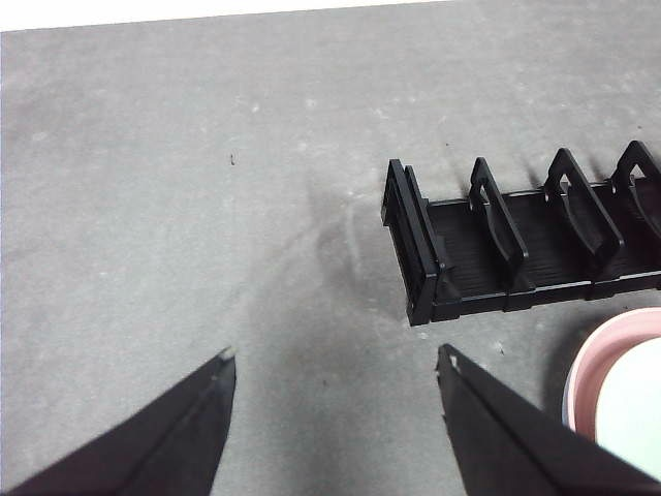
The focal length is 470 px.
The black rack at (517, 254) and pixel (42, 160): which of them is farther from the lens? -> Measured from the camera, the farther of the black rack at (517, 254) and pixel (42, 160) is pixel (42, 160).
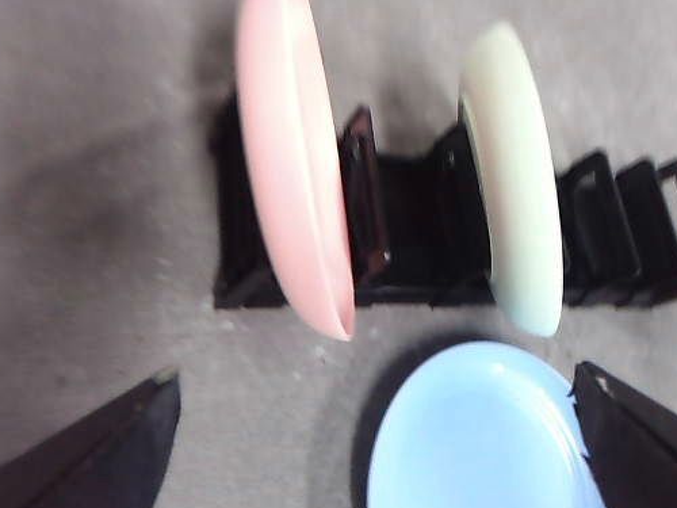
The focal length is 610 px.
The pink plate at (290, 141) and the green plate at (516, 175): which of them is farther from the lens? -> Measured from the camera, the farther of the pink plate at (290, 141) and the green plate at (516, 175) is the green plate.
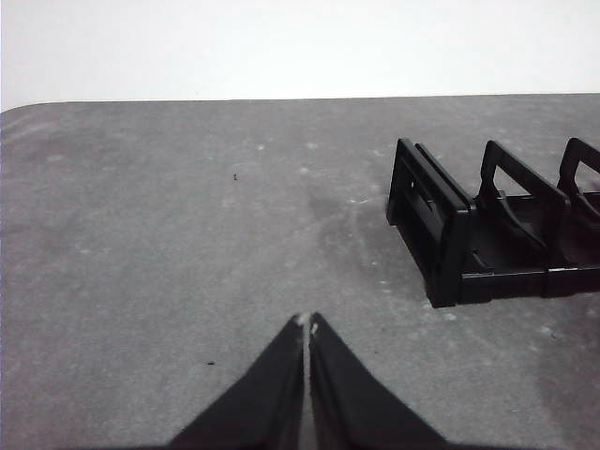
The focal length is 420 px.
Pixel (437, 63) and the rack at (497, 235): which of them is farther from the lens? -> Measured from the camera, the farther of pixel (437, 63) and the rack at (497, 235) is pixel (437, 63).
